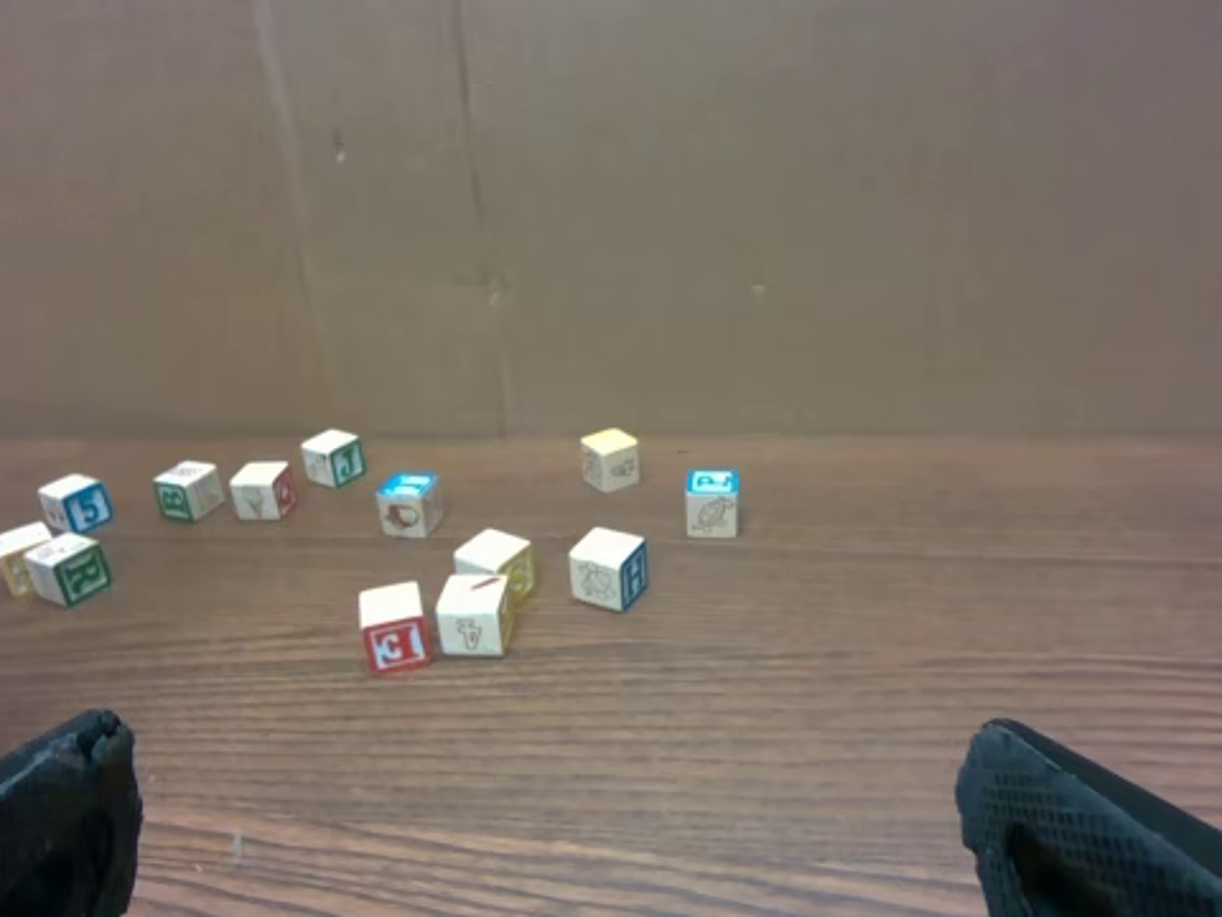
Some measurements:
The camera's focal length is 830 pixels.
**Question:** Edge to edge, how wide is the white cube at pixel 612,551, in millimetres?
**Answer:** I'd estimate 41 millimetres.

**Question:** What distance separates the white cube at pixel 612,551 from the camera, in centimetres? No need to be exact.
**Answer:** Maybe 43 centimetres.

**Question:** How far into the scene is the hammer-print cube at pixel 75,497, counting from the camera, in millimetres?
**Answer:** Close to 540 millimetres.

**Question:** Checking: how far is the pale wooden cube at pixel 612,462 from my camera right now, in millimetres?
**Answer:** Approximately 543 millimetres.

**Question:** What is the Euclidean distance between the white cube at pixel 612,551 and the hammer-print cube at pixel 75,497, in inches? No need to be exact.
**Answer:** Roughly 14 inches in a straight line.

